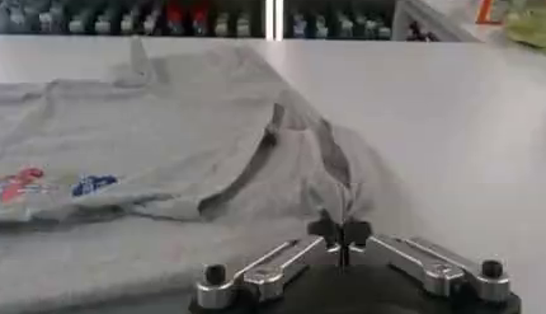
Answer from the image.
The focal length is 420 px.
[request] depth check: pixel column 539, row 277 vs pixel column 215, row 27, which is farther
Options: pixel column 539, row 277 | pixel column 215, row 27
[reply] pixel column 215, row 27
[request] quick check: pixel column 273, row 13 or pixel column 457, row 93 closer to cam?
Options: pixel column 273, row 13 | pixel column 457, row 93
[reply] pixel column 457, row 93
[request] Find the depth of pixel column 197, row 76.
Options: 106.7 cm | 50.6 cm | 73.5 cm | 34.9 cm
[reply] 50.6 cm
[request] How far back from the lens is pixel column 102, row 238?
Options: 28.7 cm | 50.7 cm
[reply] 28.7 cm
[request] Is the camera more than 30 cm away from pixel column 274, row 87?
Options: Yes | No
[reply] Yes
